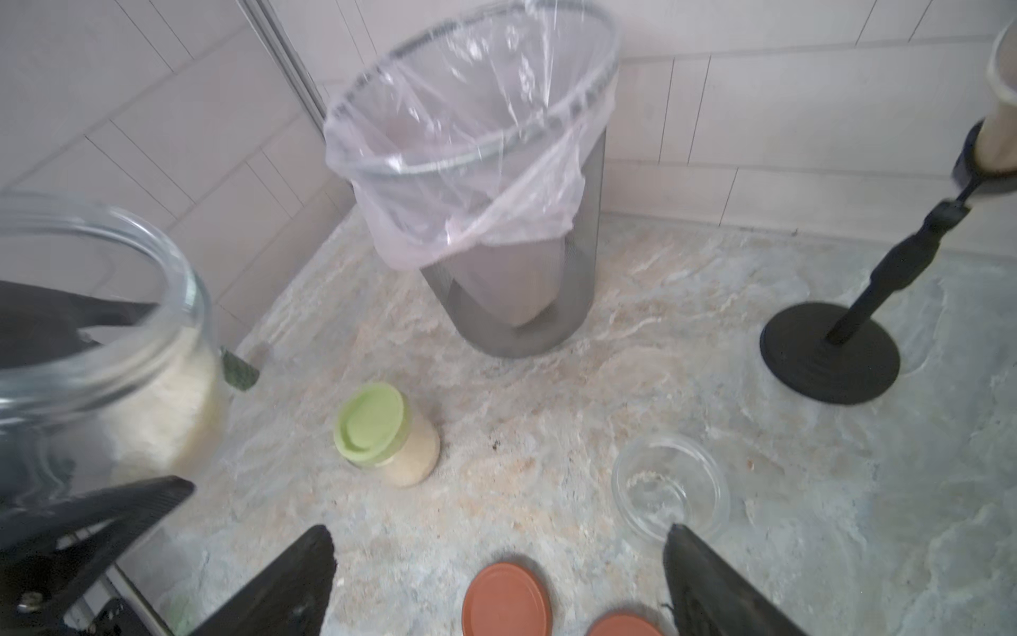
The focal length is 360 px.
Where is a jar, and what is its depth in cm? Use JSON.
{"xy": [386, 438], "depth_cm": 34.5}
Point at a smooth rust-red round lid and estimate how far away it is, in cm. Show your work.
Position in the image: (506, 606)
Endpoints: (464, 599), (547, 599)
Apparent size = 547 - 464 = 83 px
Physical size ≈ 8.1 cm
Depth = focal length × physical size / apparent size = 360 × 8.1 / 83 = 35.1 cm
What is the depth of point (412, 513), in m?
0.409
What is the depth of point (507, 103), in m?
0.398
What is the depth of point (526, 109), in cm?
39.3
